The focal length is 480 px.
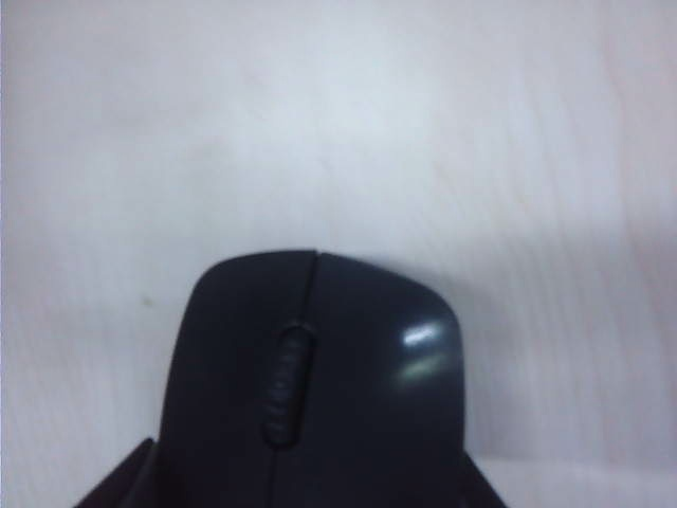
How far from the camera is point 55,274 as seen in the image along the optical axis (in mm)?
129

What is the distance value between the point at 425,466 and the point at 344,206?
5.6 centimetres

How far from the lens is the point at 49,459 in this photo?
0.136 meters

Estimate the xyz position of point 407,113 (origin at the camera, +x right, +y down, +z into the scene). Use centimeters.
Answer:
(1.3, -3.0, 10.1)

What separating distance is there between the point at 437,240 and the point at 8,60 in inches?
4.74

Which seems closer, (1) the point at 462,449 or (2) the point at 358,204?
(1) the point at 462,449

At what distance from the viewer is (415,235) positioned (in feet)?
0.339

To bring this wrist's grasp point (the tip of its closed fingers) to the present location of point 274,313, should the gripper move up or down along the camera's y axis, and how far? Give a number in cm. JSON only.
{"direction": "up", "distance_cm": 2.8}

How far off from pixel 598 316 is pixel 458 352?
0.036 metres

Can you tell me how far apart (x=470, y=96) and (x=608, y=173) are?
30mm

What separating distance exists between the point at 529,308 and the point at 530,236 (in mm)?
15

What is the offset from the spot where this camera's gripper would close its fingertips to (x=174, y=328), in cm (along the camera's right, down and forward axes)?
(-3.5, -1.9, 2.7)

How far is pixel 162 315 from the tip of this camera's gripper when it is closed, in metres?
0.052

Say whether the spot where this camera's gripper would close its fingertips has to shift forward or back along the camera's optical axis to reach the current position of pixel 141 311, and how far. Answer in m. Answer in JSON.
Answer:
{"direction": "forward", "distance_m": 0.029}

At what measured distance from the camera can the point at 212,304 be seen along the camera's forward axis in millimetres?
89

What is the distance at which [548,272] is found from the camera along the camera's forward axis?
0.097 meters

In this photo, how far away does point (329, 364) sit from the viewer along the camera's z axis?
0.076 m

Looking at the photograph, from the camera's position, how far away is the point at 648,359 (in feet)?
0.309

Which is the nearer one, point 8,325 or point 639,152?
point 639,152

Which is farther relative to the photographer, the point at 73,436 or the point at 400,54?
the point at 73,436

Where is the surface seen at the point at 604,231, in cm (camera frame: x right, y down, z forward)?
(5.0, -0.5, 9.4)

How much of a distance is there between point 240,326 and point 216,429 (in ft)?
0.055

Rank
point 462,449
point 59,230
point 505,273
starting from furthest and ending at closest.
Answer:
1. point 59,230
2. point 505,273
3. point 462,449

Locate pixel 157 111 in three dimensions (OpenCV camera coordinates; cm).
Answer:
(-4.6, -3.5, 11.6)

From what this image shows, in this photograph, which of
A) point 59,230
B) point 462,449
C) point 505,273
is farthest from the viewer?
point 59,230

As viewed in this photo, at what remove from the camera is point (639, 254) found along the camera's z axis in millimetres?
93

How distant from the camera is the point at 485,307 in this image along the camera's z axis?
10.1 centimetres
